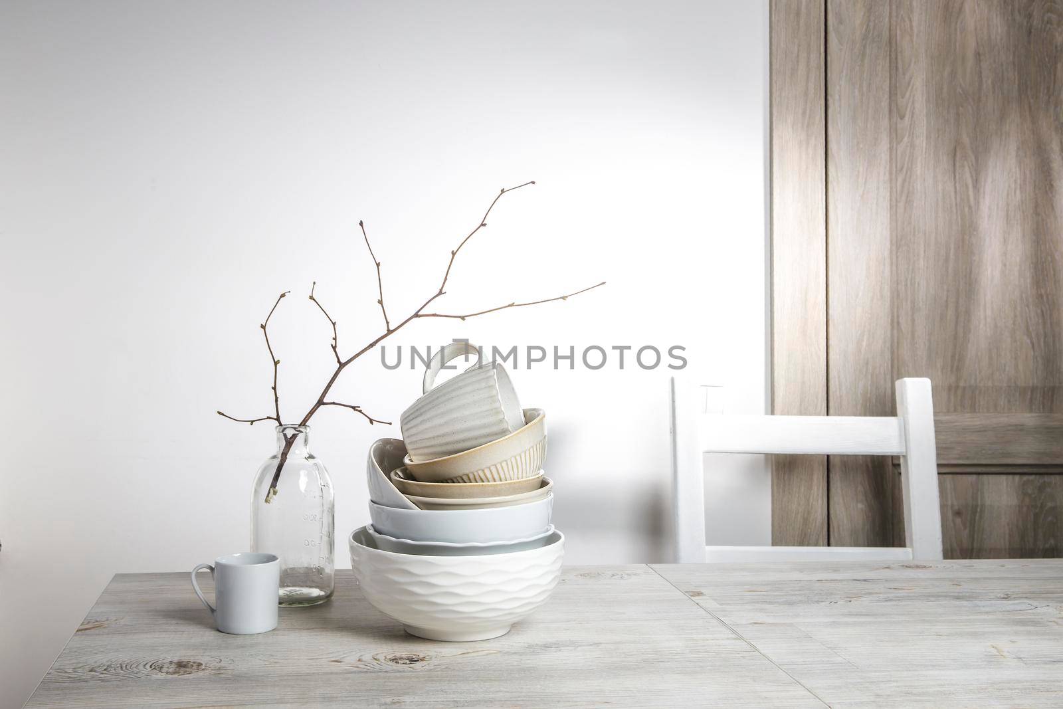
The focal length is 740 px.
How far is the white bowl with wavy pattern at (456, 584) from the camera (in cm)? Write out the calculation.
Endpoints: (352, 570), (561, 574)
True size ≈ 20.0 cm
Apparent size = sqrt((561 - 352)^2 + (574 - 570)^2) = 209 px
Distance from the camera = focal length * true size / apparent size = 740 * 20.0 / 209 = 70.8 cm
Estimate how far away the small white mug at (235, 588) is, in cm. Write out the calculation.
Endpoints: (190, 580), (279, 580)
True size ≈ 9.2 cm
Apparent size = 279 - 190 = 89 px
Distance from the camera = focal length * true size / apparent size = 740 * 9.2 / 89 = 76.5 cm
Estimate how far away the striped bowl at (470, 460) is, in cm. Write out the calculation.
Endpoints: (409, 474), (544, 420)
True size ≈ 14.7 cm
Apparent size = sqrt((544 - 409)^2 + (474 - 420)^2) = 145 px
Distance from the camera = focal length * true size / apparent size = 740 * 14.7 / 145 = 75.0 cm
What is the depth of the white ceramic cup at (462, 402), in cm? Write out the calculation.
Endpoints: (399, 424), (513, 384)
True size ≈ 12.2 cm
Apparent size = sqrt((513 - 399)^2 + (424 - 384)^2) = 121 px
Distance from the camera = focal length * true size / apparent size = 740 * 12.2 / 121 = 74.6 cm
